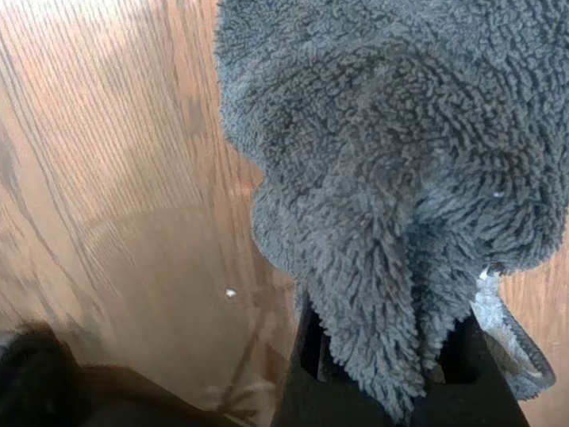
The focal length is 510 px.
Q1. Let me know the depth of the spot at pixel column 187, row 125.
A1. 18.3 in.

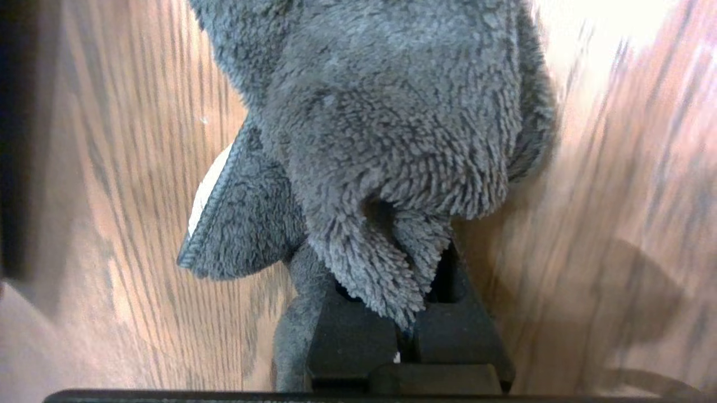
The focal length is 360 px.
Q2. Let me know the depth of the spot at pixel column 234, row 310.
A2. 9.4 in.

